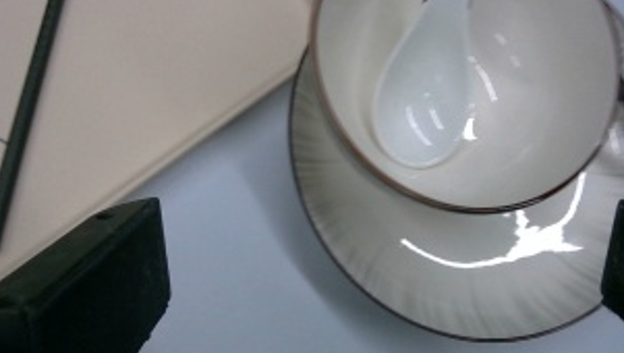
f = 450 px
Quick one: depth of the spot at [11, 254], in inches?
~8.0 in
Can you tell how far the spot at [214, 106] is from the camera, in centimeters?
~21.5 cm
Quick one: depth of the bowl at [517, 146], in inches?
~7.7 in
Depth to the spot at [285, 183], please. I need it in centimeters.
~21.6 cm
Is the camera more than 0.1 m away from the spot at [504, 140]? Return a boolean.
true
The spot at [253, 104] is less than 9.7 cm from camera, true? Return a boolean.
false
